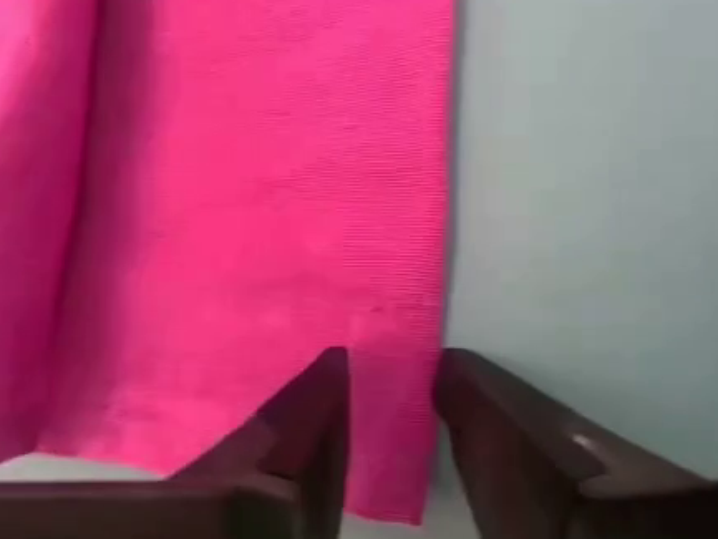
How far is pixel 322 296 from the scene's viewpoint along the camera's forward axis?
0.372 feet

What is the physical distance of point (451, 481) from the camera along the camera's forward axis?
104 mm

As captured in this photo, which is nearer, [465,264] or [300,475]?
[300,475]

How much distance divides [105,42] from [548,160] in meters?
0.111

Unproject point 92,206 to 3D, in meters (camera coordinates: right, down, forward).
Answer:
(-0.069, -0.016, 0.136)

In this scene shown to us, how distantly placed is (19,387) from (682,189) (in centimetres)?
15.0

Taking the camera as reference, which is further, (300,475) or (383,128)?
(383,128)

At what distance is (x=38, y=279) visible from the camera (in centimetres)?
12.8

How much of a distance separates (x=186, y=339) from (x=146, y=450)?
30 millimetres

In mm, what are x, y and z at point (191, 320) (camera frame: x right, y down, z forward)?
(-39, 12, 124)

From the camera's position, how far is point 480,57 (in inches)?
4.32

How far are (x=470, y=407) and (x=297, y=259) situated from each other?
0.159ft

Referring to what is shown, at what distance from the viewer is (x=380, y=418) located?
10.8 centimetres

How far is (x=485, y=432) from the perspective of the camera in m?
0.082

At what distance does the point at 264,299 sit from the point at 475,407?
53mm

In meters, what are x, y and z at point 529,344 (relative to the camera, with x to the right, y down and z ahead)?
(0.032, 0.014, 0.102)

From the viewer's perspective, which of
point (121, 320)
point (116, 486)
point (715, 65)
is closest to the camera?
point (116, 486)

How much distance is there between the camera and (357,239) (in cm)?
11.1

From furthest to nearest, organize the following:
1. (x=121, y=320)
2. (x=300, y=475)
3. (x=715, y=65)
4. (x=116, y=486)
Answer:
(x=121, y=320)
(x=715, y=65)
(x=300, y=475)
(x=116, y=486)

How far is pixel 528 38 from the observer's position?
10.6 centimetres

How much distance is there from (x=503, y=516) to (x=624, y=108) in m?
0.075

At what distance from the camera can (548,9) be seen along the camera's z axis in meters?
0.106
